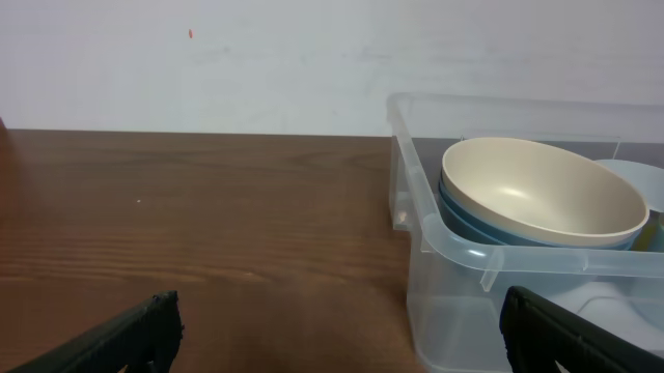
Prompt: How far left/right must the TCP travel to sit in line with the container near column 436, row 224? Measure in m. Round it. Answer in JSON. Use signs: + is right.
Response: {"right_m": 0.06}

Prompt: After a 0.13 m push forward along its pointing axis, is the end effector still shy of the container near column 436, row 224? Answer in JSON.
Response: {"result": false}

